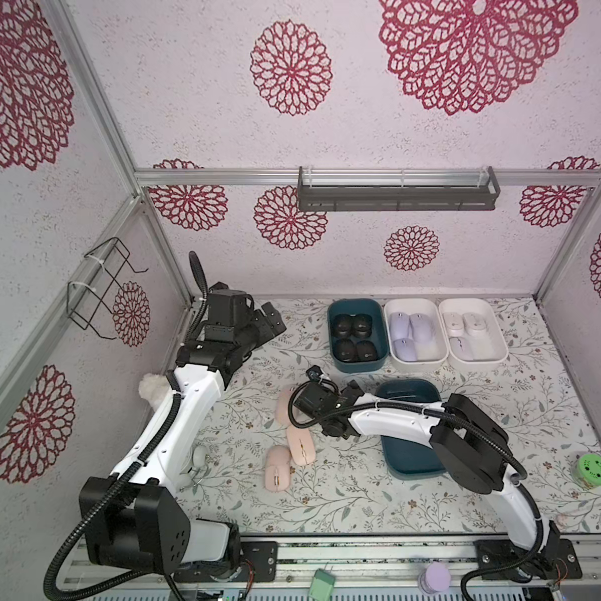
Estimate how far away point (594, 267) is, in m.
1.031
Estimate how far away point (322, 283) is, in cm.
124.9
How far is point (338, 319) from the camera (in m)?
1.148
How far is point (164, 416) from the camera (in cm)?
48.0
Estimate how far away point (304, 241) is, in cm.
111.6
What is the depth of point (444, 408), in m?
0.565
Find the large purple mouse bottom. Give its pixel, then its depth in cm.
(423, 326), 112.1 cm
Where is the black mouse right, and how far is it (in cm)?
(340, 324), 113.0 cm
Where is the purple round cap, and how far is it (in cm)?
(434, 578), 65.8 cm
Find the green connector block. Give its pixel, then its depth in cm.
(323, 582), 71.1 cm
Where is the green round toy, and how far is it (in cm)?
(592, 470), 83.0 cm
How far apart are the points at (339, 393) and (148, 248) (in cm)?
69.6
